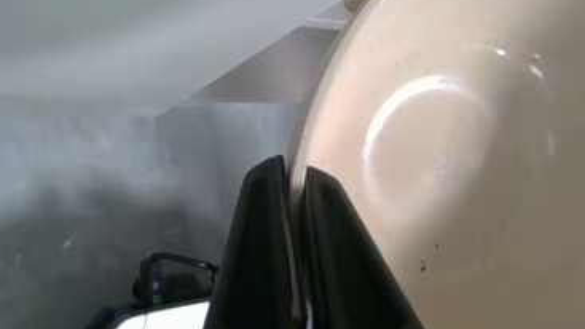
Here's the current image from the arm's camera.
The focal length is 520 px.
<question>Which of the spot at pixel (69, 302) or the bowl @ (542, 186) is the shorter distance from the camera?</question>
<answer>The bowl @ (542, 186) is nearer.</answer>
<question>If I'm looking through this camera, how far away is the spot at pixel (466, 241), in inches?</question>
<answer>I'd estimate 7.6 in.</answer>
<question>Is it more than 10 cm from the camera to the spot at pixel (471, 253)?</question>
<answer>yes</answer>
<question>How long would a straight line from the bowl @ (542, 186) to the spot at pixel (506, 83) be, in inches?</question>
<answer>My estimate is 1.6 in.</answer>
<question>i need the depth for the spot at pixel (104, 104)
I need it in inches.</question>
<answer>20.2 in.</answer>
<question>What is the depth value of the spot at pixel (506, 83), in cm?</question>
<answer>Looks like 19.0 cm.</answer>
